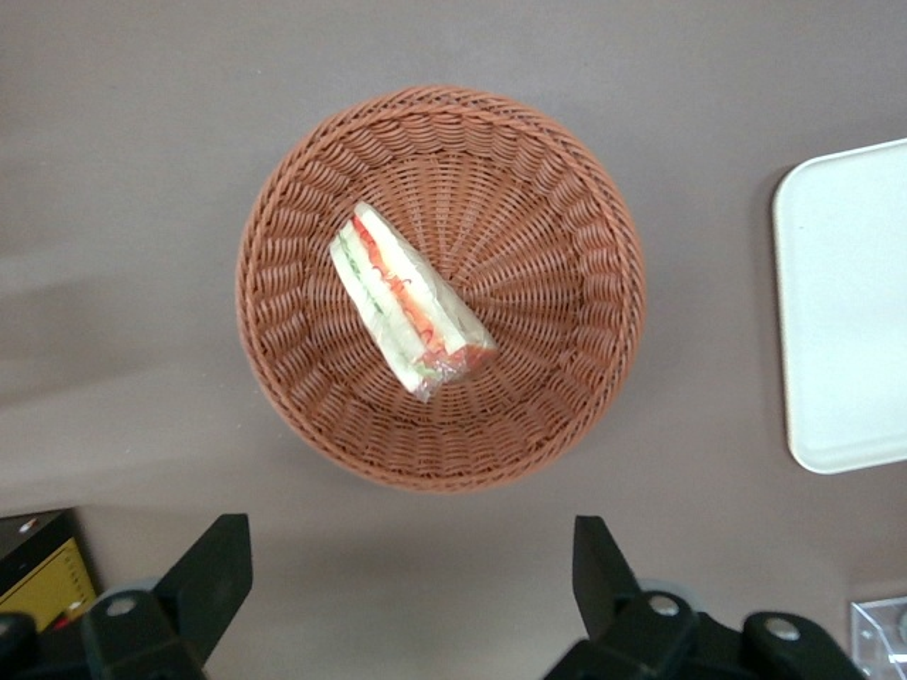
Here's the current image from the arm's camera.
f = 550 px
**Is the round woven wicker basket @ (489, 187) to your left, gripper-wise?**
No

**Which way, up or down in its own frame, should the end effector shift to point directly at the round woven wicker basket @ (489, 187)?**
Up

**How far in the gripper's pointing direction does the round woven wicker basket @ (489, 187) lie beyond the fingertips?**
273 mm

